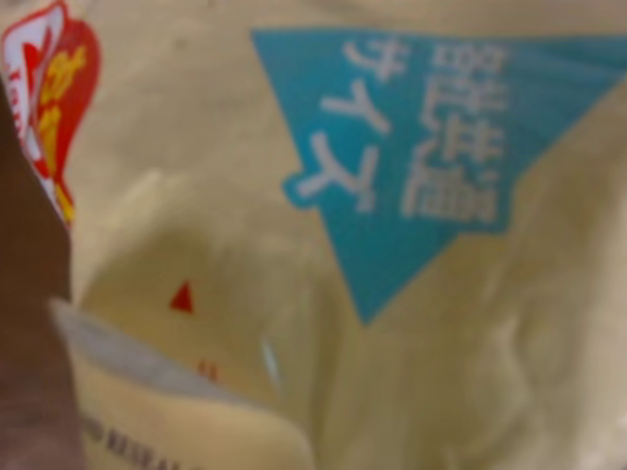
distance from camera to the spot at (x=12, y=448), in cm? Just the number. 29.1
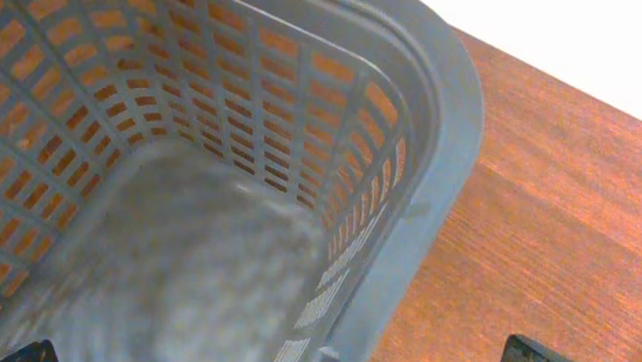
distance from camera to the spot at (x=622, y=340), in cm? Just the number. 43.2
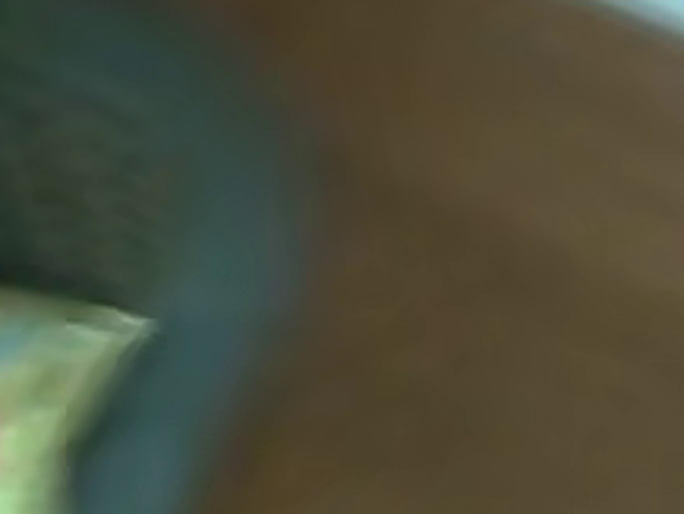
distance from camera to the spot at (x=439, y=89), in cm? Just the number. 57.2
